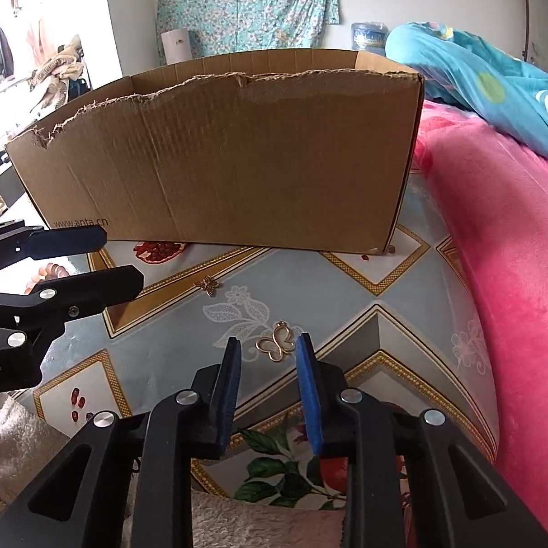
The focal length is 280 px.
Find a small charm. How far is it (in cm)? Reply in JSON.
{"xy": [281, 345], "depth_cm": 13.6}
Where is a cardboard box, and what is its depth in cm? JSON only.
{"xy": [285, 148], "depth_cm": 12.4}
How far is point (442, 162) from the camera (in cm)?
23.3
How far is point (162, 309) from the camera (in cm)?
15.6
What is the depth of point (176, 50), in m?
1.39
